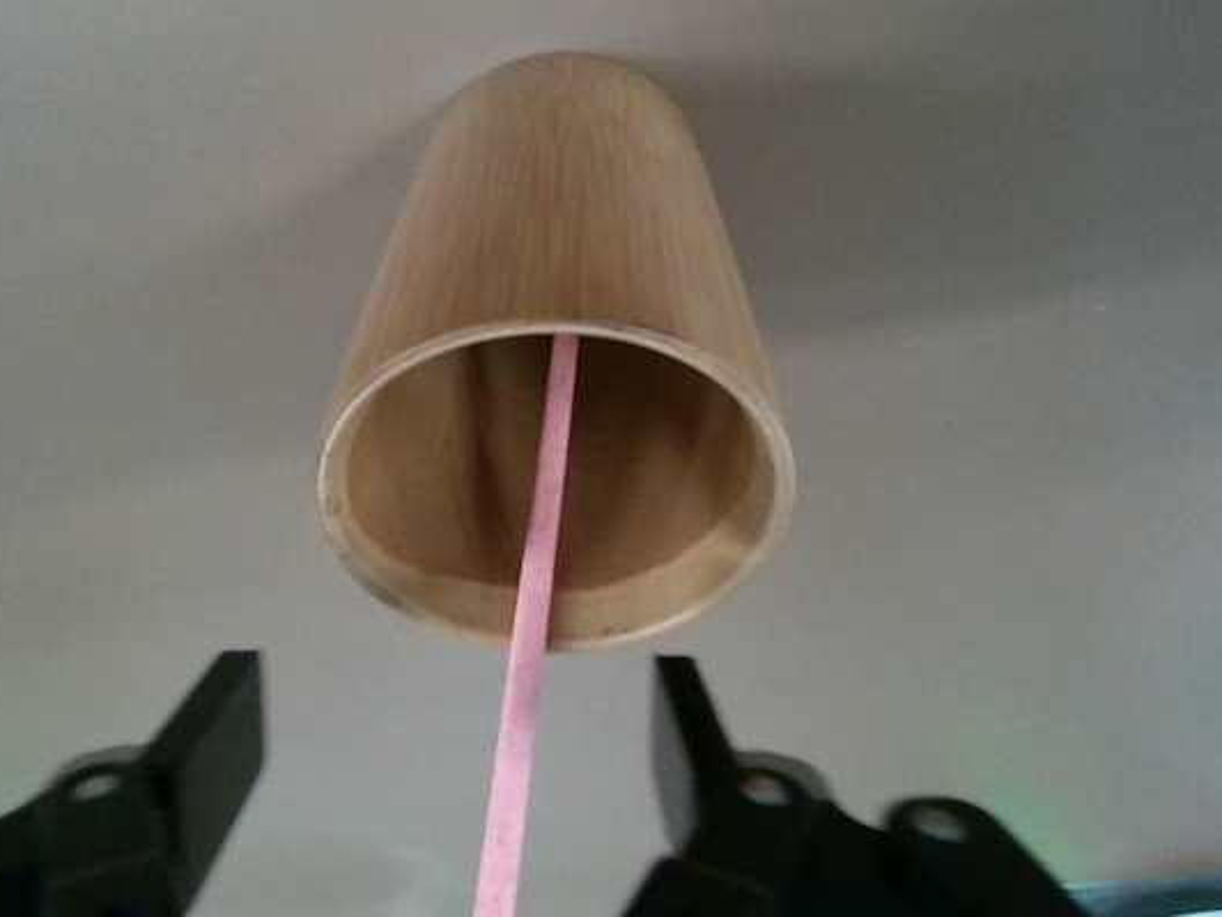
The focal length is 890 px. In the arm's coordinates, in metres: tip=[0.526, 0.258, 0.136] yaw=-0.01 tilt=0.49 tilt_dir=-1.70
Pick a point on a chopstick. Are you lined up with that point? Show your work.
Chopstick: pixel (534, 619)
Where the gripper would land: (499, 393)
Offset right in the picture ~ 0.012 m
Offset up in the picture ~ 0.000 m
Picture right, in the arm's axes = (cos(yaw), sin(yaw)) = (cos(-0.01), sin(-0.01)) = (1.000, -0.010)
Picture up, in the arm's axes = (-sin(yaw), cos(yaw)) = (0.010, 1.000)
Move = offset right * picture right + offset up * picture up = 0.012 * (1.000, -0.010) + 0.000 * (0.010, 1.000) = (0.012, 0.000) m
Target = tip + move = (0.526, 0.258) + (0.012, 0.000) = (0.538, 0.258) m
Length of the move = sqrt(0.012**2 + 0.000**2) = 0.012 m
Lined up (within 0.02 m)? 0.012 < 0.02, so yes
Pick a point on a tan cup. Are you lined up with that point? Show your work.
Tan cup: pixel (573, 205)
Where the gripper would land: (499, 393)
Offset right in the picture ~ 0.018 m
Offset up in the picture ~ 0.070 m
Picture right, in the arm's axes = (cos(yaw), sin(yaw)) = (cos(-0.01), sin(-0.01)) = (1.000, -0.010)
Picture up, in the arm's axes = (-sin(yaw), cos(yaw)) = (0.010, 1.000)
Move = offset right * picture right + offset up * picture up = 0.018 * (1.000, -0.010) + 0.070 * (0.010, 1.000) = (0.019, 0.070) m
Target = tip + move = (0.526, 0.258) + (0.019, 0.070) = (0.545, 0.328) m
Length of the move = sqrt(0.019**2 + 0.070**2) = 0.073 m
Lined up (within 0.02 m)? 0.073 >= 0.02, so no
